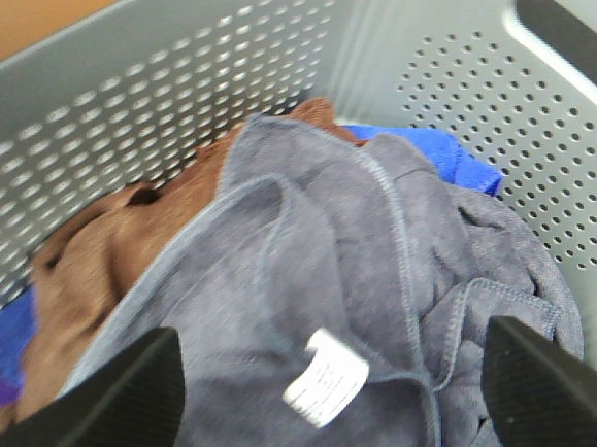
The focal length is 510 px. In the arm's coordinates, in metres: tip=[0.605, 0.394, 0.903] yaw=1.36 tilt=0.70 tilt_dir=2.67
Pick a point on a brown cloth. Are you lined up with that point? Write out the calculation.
Brown cloth: at (93, 260)
Where the gripper would land if lowered straight down: (272, 370)
Gap right in the picture ~ -0.075 m
Gap up in the picture ~ 0.042 m
Picture right, in the arm's axes = (cos(yaw), sin(yaw)) = (cos(1.36), sin(1.36)) = (0.209, 0.978)
Picture up, in the arm's axes = (-sin(yaw), cos(yaw)) = (-0.978, 0.209)
Move = gap right * picture right + gap up * picture up = -0.075 * (0.209, 0.978) + 0.042 * (-0.978, 0.209) = (-0.057, -0.065) m
Target = tip + move = (0.605, 0.394) + (-0.057, -0.065) = (0.548, 0.329) m
Length of the move = sqrt((-0.057)**2 + (-0.065)**2) = 0.086 m
Lined up (within 0.02 m)? 0.086 >= 0.02, so no
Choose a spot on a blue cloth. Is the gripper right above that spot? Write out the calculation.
Blue cloth: at (459, 169)
Where the gripper would land if lowered straight down: (272, 370)
Gap right in the picture ~ 0.115 m
Gap up in the picture ~ 0.120 m
Picture right, in the arm's axes = (cos(yaw), sin(yaw)) = (cos(1.36), sin(1.36)) = (0.209, 0.978)
Picture up, in the arm's axes = (-sin(yaw), cos(yaw)) = (-0.978, 0.209)
Move = gap right * picture right + gap up * picture up = 0.115 * (0.209, 0.978) + 0.120 * (-0.978, 0.209) = (-0.093, 0.138) m
Target = tip + move = (0.605, 0.394) + (-0.093, 0.138) = (0.512, 0.532) m
Length of the move = sqrt((-0.093)**2 + 0.138**2) = 0.166 m
Lined up (within 0.02 m)? 0.166 >= 0.02, so no
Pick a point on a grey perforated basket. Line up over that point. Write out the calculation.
Grey perforated basket: at (110, 103)
Where the gripper would land if lowered straight down: (272, 370)
Gap right in the picture ~ -0.068 m
Gap up in the picture ~ 0.093 m
Picture right, in the arm's axes = (cos(yaw), sin(yaw)) = (cos(1.36), sin(1.36)) = (0.209, 0.978)
Picture up, in the arm's axes = (-sin(yaw), cos(yaw)) = (-0.978, 0.209)
Move = gap right * picture right + gap up * picture up = -0.068 * (0.209, 0.978) + 0.093 * (-0.978, 0.209) = (-0.105, -0.047) m
Target = tip + move = (0.605, 0.394) + (-0.105, -0.047) = (0.500, 0.347) m
Length of the move = sqrt((-0.105)**2 + (-0.047)**2) = 0.115 m
Lined up before the move (within 0.02 m)? 0.115 >= 0.02, so no
